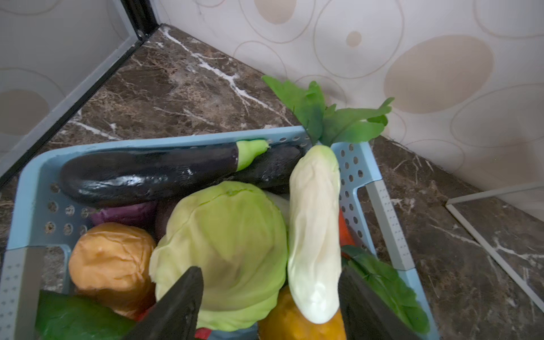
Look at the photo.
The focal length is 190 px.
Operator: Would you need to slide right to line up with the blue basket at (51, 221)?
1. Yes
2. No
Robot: 2
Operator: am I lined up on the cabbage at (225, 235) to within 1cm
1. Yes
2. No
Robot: 2
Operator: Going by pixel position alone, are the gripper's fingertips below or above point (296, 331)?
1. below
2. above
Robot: 2
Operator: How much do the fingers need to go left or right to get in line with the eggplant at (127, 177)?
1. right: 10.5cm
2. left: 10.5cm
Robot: 2
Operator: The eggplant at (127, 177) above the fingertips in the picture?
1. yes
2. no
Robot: 1
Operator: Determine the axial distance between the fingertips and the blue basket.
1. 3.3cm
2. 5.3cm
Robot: 2
